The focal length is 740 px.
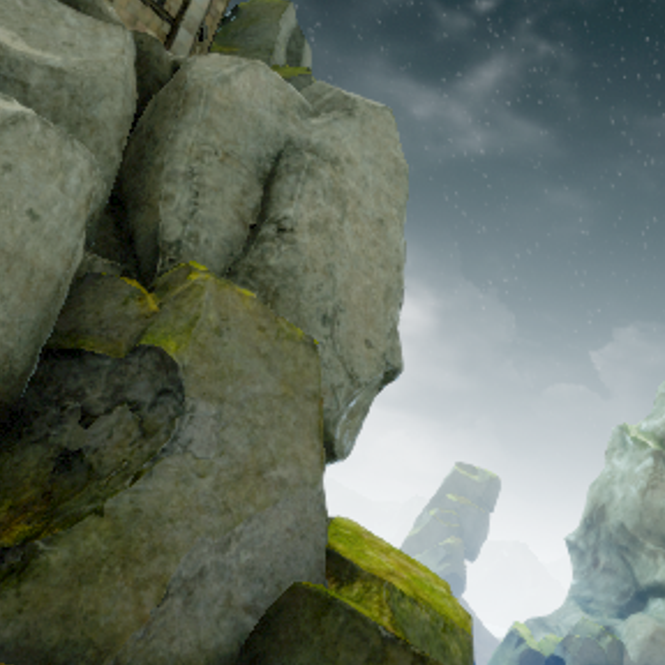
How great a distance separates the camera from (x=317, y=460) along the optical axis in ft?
44.9

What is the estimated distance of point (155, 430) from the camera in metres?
12.5

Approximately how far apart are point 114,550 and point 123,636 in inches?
44.4

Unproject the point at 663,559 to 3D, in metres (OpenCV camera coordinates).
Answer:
(23.44, 15.43, 54.65)

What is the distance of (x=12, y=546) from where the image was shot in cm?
1099

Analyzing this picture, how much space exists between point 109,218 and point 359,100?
8656mm

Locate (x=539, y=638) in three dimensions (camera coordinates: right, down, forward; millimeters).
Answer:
(14690, 20872, 55926)

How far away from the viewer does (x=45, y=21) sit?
16.4 m

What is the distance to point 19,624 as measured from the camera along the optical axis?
10275 millimetres

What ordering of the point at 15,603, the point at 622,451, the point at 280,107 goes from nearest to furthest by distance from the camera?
the point at 15,603
the point at 280,107
the point at 622,451

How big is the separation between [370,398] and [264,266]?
518cm

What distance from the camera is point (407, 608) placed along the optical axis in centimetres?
1322

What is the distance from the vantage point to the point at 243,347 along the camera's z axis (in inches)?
544

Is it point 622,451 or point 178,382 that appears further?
point 622,451

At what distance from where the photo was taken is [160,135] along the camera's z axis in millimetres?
17629

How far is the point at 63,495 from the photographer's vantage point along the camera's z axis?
39.3 feet

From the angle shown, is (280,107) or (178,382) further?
(280,107)

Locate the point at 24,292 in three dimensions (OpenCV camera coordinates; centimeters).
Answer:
(-513, -78, 1258)

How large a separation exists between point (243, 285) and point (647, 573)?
159 feet

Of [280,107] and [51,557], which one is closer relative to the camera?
[51,557]

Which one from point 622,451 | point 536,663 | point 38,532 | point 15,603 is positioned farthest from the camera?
point 622,451

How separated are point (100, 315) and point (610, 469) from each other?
56779 millimetres

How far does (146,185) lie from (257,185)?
9.34ft
